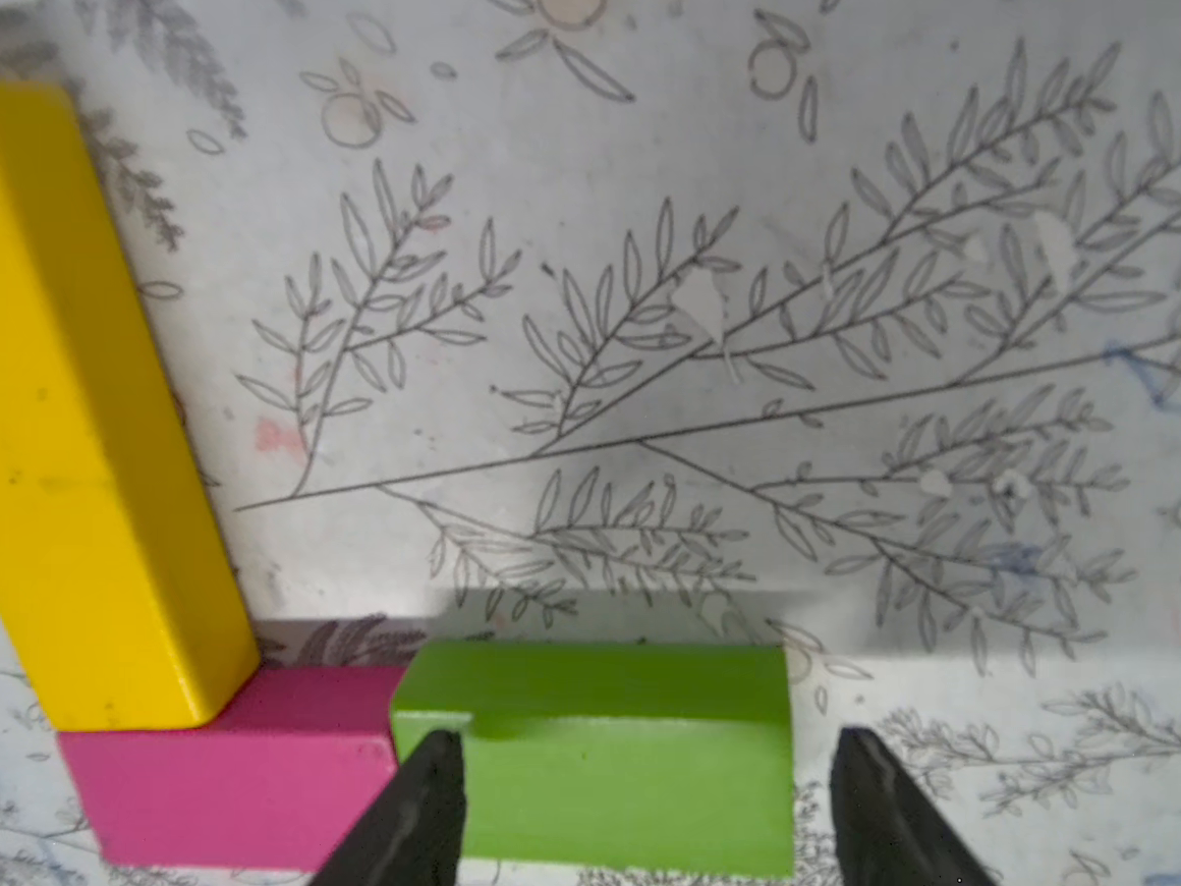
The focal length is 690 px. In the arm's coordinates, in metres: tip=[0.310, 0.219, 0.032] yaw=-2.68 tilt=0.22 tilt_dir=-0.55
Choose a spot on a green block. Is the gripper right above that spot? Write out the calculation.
Green block: pixel (609, 762)
Spot straight below the gripper: (656, 743)
Gap right in the image ~ -0.006 m
Gap up in the image ~ -0.004 m
Image right, in the arm's axes = (cos(yaw), sin(yaw)) = (cos(-2.68), sin(-2.68)) = (-0.895, -0.445)
Image up, in the arm's axes = (-sin(yaw), cos(yaw)) = (0.445, -0.895)
Move = gap right * image right + gap up * image up = -0.006 * (-0.895, -0.445) + (-0.004) * (0.445, -0.895) = (0.004, 0.006) m
Goal = tip + move = (0.310, 0.219) + (0.004, 0.006) = (0.314, 0.225) m
Distance to move = sqrt(0.004**2 + 0.006**2) = 0.007 m
Lined up (within 0.02 m)? 0.007 < 0.02, so yes
